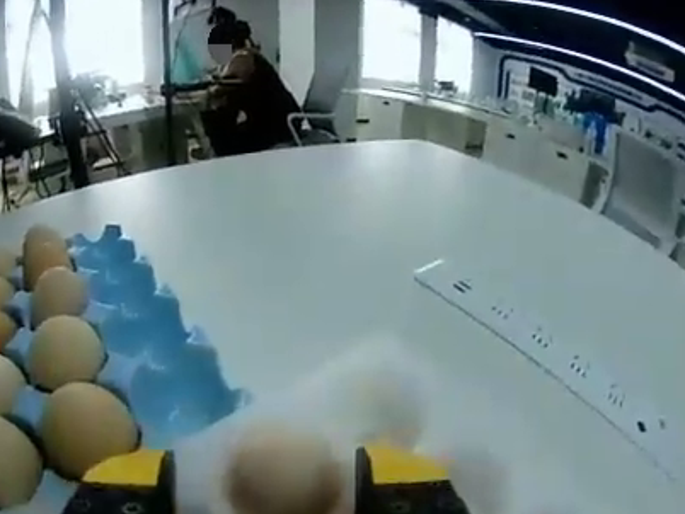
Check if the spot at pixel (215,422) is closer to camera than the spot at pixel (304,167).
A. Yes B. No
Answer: A
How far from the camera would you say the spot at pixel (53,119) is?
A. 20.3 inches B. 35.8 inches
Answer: A
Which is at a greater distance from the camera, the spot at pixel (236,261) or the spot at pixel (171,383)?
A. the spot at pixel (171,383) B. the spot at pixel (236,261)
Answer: B
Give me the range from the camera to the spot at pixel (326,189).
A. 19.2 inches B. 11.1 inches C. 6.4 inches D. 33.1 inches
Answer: A
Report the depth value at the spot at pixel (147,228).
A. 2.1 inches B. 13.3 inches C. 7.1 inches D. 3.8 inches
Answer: B
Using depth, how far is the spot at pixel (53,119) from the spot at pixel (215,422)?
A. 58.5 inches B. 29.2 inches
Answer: B
